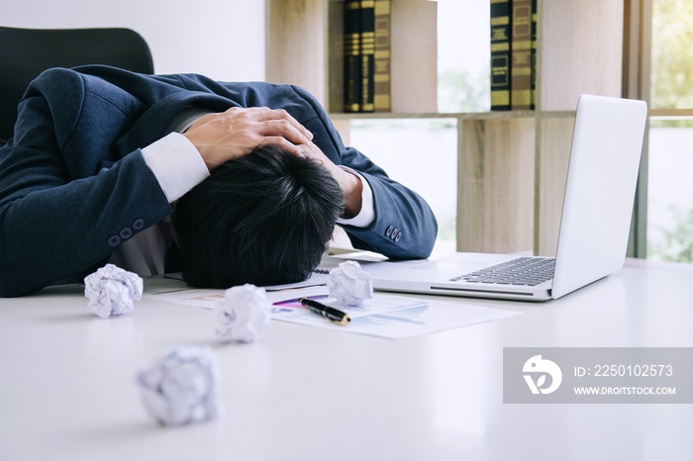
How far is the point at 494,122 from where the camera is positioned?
2365 millimetres

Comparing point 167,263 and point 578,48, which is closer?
point 167,263

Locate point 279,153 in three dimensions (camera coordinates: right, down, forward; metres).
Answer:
(-0.10, -0.11, 1.08)

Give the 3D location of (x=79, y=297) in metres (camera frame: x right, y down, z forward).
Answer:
(-0.38, 0.09, 1.05)

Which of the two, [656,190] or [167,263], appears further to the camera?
[656,190]

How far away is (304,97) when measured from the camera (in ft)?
4.92

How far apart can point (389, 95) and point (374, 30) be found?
23cm

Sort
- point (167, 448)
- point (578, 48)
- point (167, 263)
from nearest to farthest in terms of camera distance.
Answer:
1. point (167, 448)
2. point (167, 263)
3. point (578, 48)

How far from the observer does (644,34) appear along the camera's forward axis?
7.25 feet

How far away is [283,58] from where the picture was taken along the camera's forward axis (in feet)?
9.20

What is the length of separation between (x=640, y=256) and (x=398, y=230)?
124cm

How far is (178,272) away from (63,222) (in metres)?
0.30

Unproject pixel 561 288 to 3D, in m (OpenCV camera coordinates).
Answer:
(0.29, 0.08, 1.00)

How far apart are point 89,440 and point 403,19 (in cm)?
225

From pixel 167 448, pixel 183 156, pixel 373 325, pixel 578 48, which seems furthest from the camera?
pixel 578 48

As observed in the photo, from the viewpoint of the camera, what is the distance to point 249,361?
0.68 m

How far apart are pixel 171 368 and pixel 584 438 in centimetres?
28

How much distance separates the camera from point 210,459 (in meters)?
0.44

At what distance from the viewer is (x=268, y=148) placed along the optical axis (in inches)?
42.8

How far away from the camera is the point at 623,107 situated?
1044mm

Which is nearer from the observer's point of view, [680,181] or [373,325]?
[373,325]

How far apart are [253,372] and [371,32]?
81.8 inches

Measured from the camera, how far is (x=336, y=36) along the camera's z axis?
2.59 m
